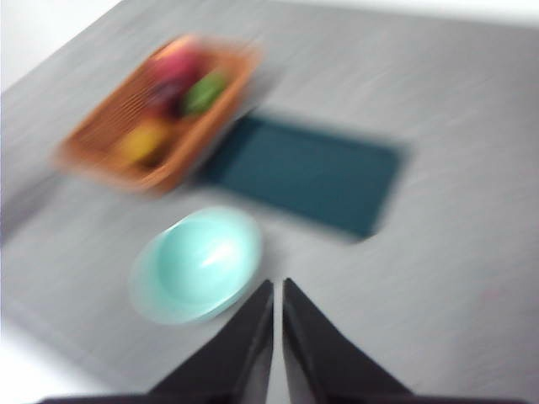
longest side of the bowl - 17 centimeters
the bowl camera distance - 46 centimeters
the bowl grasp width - 11 centimeters
